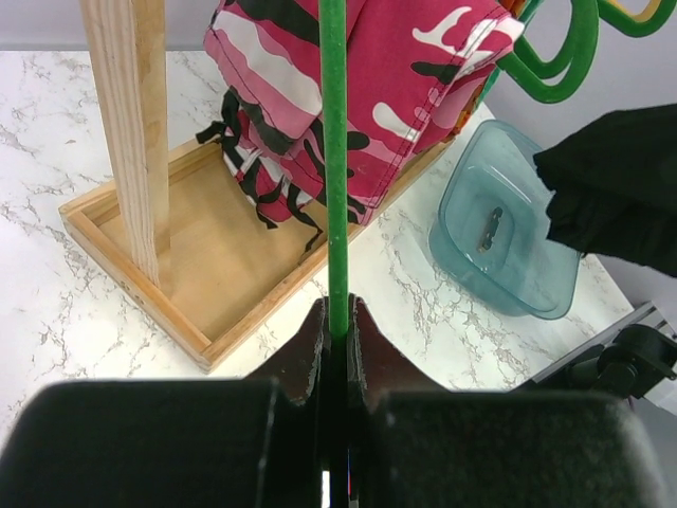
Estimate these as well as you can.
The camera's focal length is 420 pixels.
Distance of the spot at pixel <124, 107> from the lens?

0.246 m

From the camera's point of view, is the spot at pixel <622, 321> or the spot at pixel <516, 119> farther away?

the spot at pixel <516, 119>

how about the spot at pixel <556, 421>, is it farther than 0.01 m from the camera
Write 1 for yes and 0 for no.

1

Work out which of the spot at pixel <212, 125> and the spot at pixel <215, 78> is closer to the camera.

the spot at pixel <212, 125>

Distance between the spot at pixel <124, 107> and the spot at pixel <622, 321> please

0.838 m

Would the spot at pixel <457, 196> be more than 2 m from the camera in this shot? Write 1 for yes and 0 for no.

0

From the spot at pixel <516, 119>, how far is the spot at pixel <457, 196>?

0.344 m

How far is the spot at pixel <556, 421> to the spot at pixel <215, 78>?

0.753 m

